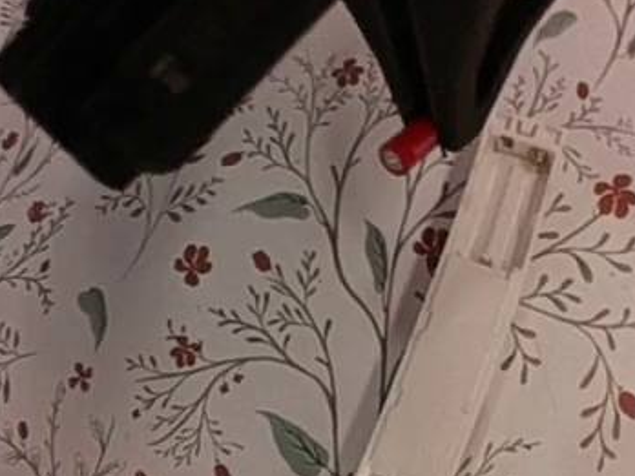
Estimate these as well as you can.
Input: Determine the distance from the spot at pixel (x=68, y=170) to the spot at pixel (x=287, y=217). Measure in millimeters.
Output: 117 mm
Input: What depth would a depth sensor at the camera report for the spot at pixel (x=68, y=170) in millimeters?
Output: 283 mm
Input: Is it the spot at pixel (x=287, y=217) or the spot at pixel (x=531, y=20) that's farther from the camera?
Output: the spot at pixel (x=287, y=217)
Input: distance camera the spot at pixel (x=17, y=51)
Measure in millimeters.
Output: 77 mm
Input: How far does the spot at pixel (x=163, y=338) lie from the point of view of this shot in millimeters?
Output: 241 mm
Input: The spot at pixel (x=146, y=59) — depth in millimeters?
Output: 69 mm
Input: Give me the range from the camera to the spot at pixel (x=495, y=467). Measure in millimeters.
Output: 195 mm
Input: Calculate the distance from the spot at pixel (x=17, y=51) to the spot at pixel (x=163, y=338). Measure in millimeters.
Output: 177 mm
